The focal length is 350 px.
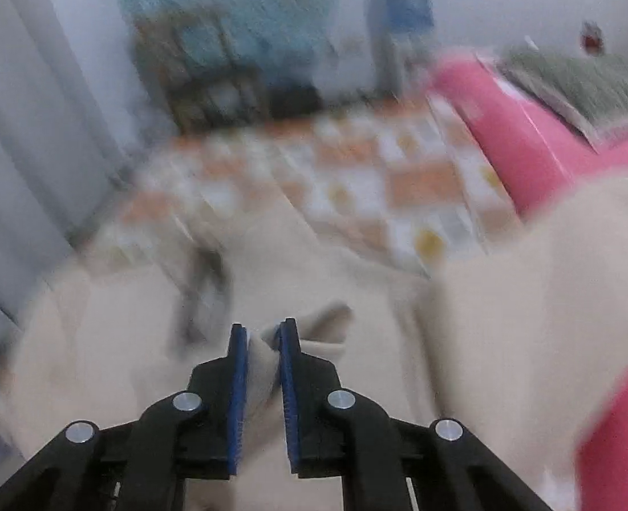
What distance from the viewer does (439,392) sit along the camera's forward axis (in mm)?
228

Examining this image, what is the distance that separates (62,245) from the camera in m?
1.29

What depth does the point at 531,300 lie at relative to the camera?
0.26 meters

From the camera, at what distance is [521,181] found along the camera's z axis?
355 millimetres

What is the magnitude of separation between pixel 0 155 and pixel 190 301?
1333 millimetres

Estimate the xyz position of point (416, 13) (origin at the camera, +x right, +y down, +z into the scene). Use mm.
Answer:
(560, -1187, 1405)

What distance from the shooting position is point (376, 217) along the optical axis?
1.288 feet

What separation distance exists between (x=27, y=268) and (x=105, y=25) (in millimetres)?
1363

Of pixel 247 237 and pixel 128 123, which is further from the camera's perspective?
pixel 128 123

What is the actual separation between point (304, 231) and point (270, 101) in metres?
1.44

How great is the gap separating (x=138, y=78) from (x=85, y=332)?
1965 mm

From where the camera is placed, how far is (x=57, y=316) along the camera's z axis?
340mm

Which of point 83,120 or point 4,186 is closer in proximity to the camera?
point 4,186

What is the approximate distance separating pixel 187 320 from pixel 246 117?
5.998 feet

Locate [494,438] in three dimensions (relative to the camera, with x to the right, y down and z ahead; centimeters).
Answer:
(12.5, 12.0, 19.0)

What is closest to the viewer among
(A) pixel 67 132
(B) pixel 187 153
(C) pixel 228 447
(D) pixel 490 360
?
(C) pixel 228 447

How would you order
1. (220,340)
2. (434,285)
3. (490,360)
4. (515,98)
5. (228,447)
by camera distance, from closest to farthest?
(228,447)
(490,360)
(434,285)
(220,340)
(515,98)

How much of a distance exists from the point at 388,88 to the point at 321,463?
2122mm

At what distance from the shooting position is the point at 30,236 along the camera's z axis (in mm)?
1116

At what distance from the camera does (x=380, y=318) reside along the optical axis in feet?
0.96

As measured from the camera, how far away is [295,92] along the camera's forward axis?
162.4cm

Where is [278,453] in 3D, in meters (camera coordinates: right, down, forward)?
(-0.021, 0.140, 0.221)

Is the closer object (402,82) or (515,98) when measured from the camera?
(515,98)
